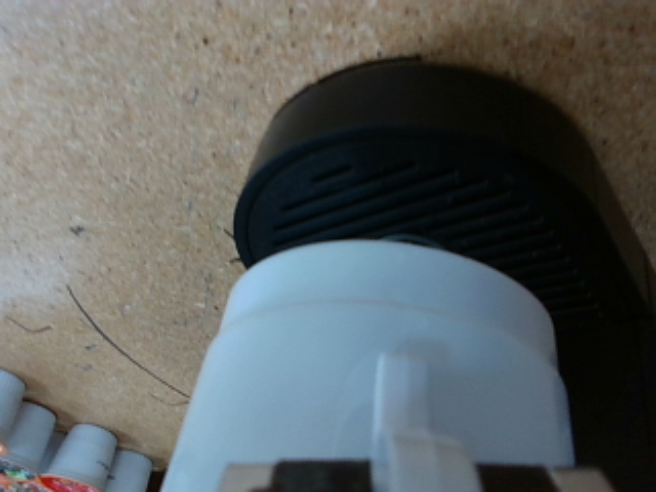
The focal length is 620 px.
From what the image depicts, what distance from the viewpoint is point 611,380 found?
0.640ft

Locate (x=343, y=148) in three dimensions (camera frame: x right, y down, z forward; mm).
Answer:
(1, -26, 170)

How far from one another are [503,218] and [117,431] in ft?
1.29

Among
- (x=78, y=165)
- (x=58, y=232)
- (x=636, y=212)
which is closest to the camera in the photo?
(x=636, y=212)

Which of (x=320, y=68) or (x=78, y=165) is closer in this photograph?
(x=320, y=68)

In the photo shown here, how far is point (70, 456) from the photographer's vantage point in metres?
0.45

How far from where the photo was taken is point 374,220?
0.627 ft

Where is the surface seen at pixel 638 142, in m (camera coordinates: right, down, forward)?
(0.089, -0.030, 0.188)

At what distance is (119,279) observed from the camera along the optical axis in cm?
30.3

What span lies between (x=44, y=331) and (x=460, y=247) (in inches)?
10.71

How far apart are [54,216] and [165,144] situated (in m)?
0.08

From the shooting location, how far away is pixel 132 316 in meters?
0.33

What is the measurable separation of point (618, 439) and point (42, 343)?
322 mm

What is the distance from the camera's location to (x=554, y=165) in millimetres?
164

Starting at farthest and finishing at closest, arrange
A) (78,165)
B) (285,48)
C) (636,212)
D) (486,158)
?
(78,165)
(636,212)
(285,48)
(486,158)

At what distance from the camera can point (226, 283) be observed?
288 mm

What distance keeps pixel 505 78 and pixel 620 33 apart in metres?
0.03

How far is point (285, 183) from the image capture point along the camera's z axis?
0.605ft

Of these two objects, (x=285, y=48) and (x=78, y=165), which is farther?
(x=78, y=165)

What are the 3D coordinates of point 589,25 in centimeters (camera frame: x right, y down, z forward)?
(6.4, -5.6, 16.2)

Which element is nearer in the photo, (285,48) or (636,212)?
(285,48)

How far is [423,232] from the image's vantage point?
0.628ft

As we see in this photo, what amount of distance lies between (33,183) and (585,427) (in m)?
0.22
